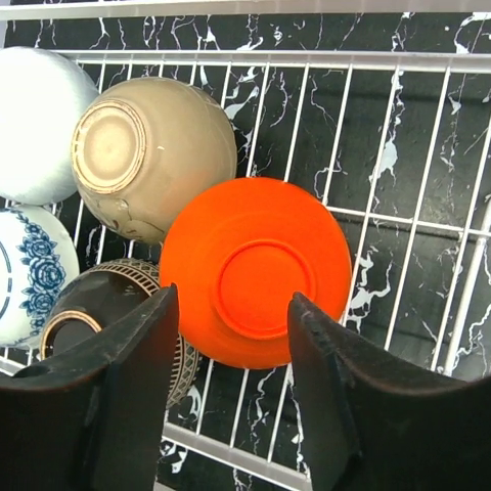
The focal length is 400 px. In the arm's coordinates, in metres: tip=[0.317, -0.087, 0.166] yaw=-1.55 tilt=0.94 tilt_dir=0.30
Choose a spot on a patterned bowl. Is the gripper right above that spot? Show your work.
Patterned bowl: pixel (1, 275)
Where the gripper would land: (261, 291)
Error right in the picture ≈ -0.192 m
Error up in the picture ≈ 0.001 m
Picture right, in the arm's axes = (cos(yaw), sin(yaw)) = (cos(-1.55), sin(-1.55)) = (0.021, -1.000)
Picture up, in the arm's axes = (-sin(yaw), cos(yaw)) = (1.000, 0.021)
Move = error right × picture right + error up × picture up = -0.192 × (0.021, -1.000) + 0.001 × (1.000, 0.021) = (-0.003, 0.192) m
New position = tip + move = (0.317, -0.087) + (-0.003, 0.192) = (0.314, 0.105) m
Distance to move = √((-0.003)² + 0.192²) = 0.192 m
Lined up (within 0.02 m)? 0.192 ≥ 0.02, so no
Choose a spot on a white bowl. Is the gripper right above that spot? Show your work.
White bowl: pixel (12, 106)
Where the gripper would land: (261, 291)
Error right in the picture ≈ -0.172 m
Error up in the picture ≈ 0.112 m
Picture right, in the arm's axes = (cos(yaw), sin(yaw)) = (cos(-1.55), sin(-1.55)) = (0.021, -1.000)
Picture up, in the arm's axes = (-sin(yaw), cos(yaw)) = (1.000, 0.021)
Move = error right × picture right + error up × picture up = -0.172 × (0.021, -1.000) + 0.112 × (1.000, 0.021) = (0.108, 0.174) m
New position = tip + move = (0.317, -0.087) + (0.108, 0.174) = (0.425, 0.087) m
Distance to move = √(0.108² + 0.174²) = 0.205 m
Lined up (within 0.02 m)? 0.205 ≥ 0.02, so no
